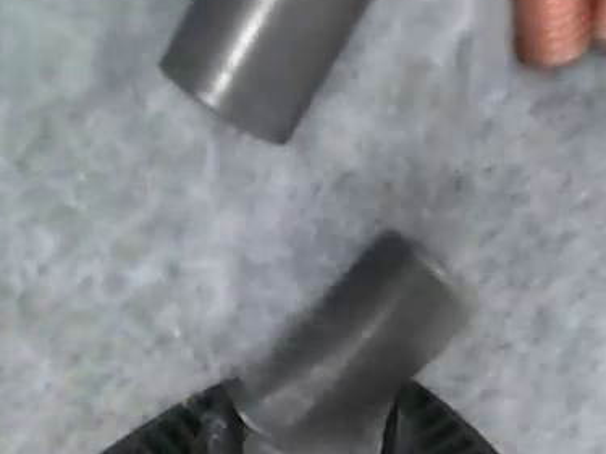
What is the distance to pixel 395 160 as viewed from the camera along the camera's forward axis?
11.1cm

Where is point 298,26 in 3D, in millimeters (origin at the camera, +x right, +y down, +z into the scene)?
(-1, -22, 83)

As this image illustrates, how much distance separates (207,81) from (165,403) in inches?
2.18

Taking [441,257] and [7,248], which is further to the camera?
[441,257]

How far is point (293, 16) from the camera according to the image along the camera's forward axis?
82mm

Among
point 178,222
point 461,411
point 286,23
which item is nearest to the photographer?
point 286,23

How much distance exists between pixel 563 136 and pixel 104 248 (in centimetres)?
7.3

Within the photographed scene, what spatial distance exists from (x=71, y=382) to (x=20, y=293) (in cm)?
1.7

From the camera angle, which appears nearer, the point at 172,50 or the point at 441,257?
the point at 172,50

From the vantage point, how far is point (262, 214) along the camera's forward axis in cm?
10.7

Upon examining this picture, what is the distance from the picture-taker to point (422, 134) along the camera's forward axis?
0.362 ft

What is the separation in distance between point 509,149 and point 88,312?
69 mm

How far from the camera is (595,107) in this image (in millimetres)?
119

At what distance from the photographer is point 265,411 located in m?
0.105

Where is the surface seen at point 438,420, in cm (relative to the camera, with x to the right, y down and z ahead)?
(2.1, 3.0, 11.2)

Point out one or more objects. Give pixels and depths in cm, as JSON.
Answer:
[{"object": "sleeve", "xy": [362, 327], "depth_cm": 10.3}]

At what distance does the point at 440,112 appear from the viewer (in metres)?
0.110

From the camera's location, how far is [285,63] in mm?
84
